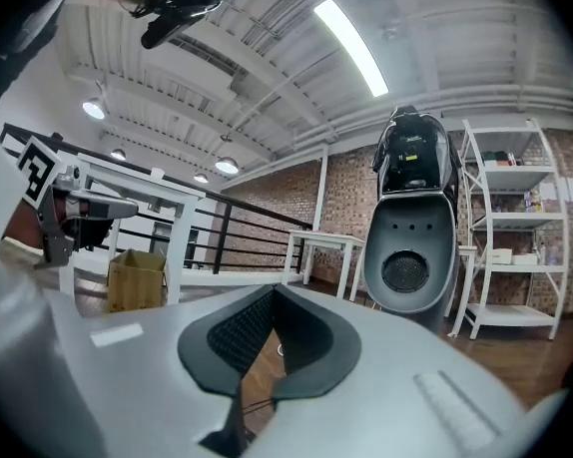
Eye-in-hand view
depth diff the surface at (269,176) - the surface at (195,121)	1.60 metres
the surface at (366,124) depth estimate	2.15 metres
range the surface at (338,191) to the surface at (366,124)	1.32 metres
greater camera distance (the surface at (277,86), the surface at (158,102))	the surface at (158,102)
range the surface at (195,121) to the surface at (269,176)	2.59 metres
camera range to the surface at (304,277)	2.52 metres
